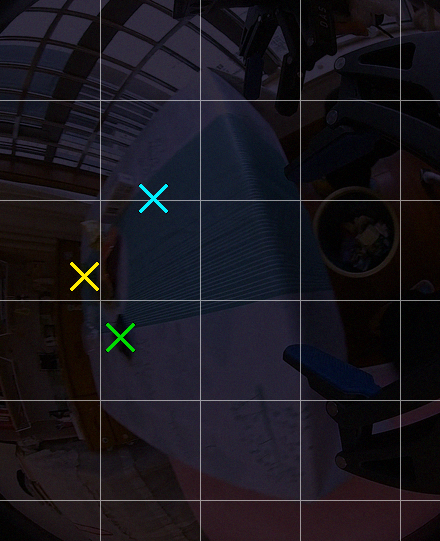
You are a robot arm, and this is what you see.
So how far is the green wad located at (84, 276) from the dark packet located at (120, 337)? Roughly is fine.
Roughly 0.22 meters in a straight line.
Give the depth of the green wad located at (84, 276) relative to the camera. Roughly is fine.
The camera is 0.47 meters from the green wad located at (84, 276).
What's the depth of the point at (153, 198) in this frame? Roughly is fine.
It's about 0.32 meters away.
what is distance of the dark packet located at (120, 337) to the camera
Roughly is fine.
0.35 meters from the camera.
